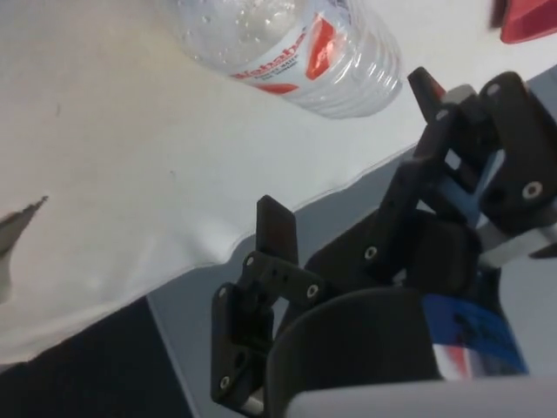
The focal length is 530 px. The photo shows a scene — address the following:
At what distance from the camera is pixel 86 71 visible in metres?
0.282

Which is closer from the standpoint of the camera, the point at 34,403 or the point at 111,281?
the point at 111,281

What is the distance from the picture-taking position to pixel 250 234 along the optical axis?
770mm

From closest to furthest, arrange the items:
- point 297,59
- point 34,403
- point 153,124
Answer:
point 297,59, point 153,124, point 34,403

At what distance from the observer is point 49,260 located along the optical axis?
20.07 inches

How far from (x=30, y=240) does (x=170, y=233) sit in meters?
0.175

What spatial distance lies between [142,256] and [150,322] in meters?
0.881

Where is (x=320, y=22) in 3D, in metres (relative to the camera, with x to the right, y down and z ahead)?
(0.017, -0.084, 0.228)

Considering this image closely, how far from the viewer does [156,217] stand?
0.531 metres

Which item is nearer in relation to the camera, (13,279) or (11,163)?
(11,163)

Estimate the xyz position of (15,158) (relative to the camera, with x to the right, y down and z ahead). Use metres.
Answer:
(-0.161, -0.037, 0.325)

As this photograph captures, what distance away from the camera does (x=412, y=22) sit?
0.399 metres

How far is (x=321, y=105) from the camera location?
11.98 inches

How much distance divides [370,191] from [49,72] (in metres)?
1.115

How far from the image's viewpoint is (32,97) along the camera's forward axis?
11.03 inches

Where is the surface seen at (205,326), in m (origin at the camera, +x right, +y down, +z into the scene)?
(-0.202, 0.292, 1.437)

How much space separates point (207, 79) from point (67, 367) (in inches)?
39.87

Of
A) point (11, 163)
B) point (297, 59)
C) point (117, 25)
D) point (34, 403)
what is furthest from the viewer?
point (34, 403)

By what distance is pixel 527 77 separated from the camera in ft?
2.225

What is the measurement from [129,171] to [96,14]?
0.176 metres

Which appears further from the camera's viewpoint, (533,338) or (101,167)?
(533,338)

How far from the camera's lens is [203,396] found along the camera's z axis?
141.5cm

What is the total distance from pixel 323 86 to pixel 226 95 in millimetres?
114
